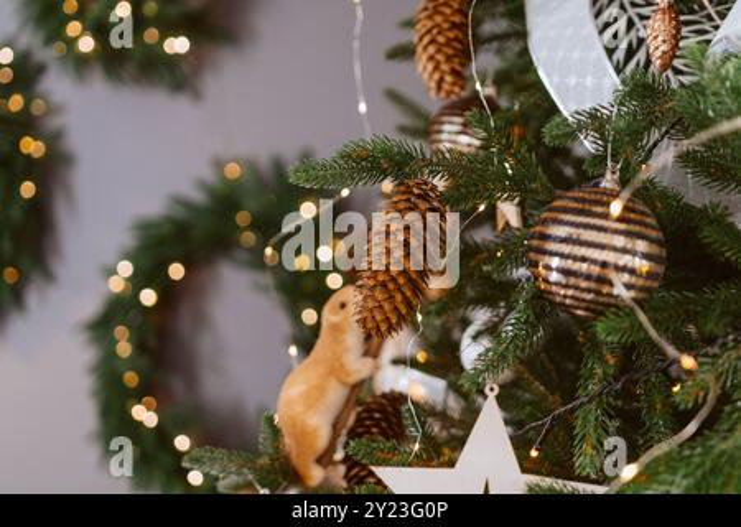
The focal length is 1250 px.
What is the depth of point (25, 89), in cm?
155.5
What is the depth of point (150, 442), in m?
1.488
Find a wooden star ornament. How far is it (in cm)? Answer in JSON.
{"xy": [475, 465], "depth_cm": 73.2}
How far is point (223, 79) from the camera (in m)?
1.593
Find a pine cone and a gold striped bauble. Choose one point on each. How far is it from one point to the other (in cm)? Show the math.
Pine cone: pixel (402, 277), depth ≈ 73.1 cm
Gold striped bauble: pixel (595, 251), depth ≈ 66.5 cm
Gap across the image ≈ 10.2 cm
Depth gap = 73.1 - 66.5 = 6.6 cm
Total distance = sqrt(gap across the image^2 + depth gap^2) = sqrt(10.2^2 + 6.6^2) = 12.1 cm
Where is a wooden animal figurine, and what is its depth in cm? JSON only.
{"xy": [323, 386], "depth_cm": 93.9}
